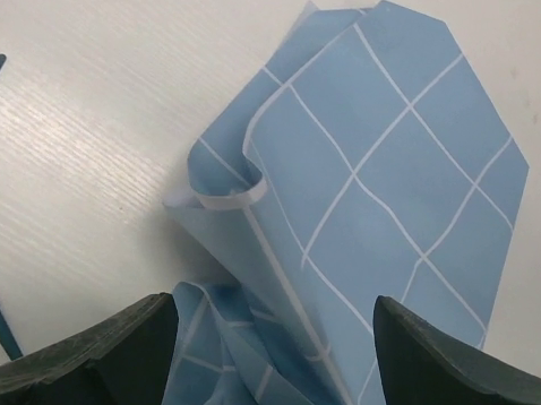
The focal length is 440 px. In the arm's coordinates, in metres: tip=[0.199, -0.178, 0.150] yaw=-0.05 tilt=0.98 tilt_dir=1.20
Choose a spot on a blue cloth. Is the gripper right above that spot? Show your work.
Blue cloth: at (361, 174)
Spot straight below the gripper: (192, 282)
Offset right in the picture ≈ 0.125 m
Offset up in the picture ≈ 0.076 m
Picture right, in the arm's axes = (cos(yaw), sin(yaw)) = (cos(-0.05), sin(-0.05)) = (0.999, -0.050)
Picture up, in the arm's axes = (-sin(yaw), cos(yaw)) = (0.050, 0.999)
Move = offset right * picture right + offset up * picture up = 0.125 * (0.999, -0.050) + 0.076 * (0.050, 0.999) = (0.129, 0.070) m
Target = tip + move = (0.199, -0.178) + (0.129, 0.070) = (0.328, -0.108) m
Distance to move = sqrt(0.129^2 + 0.070^2) = 0.147 m
Lined up (within 0.02 m)? 0.147 >= 0.02, so no
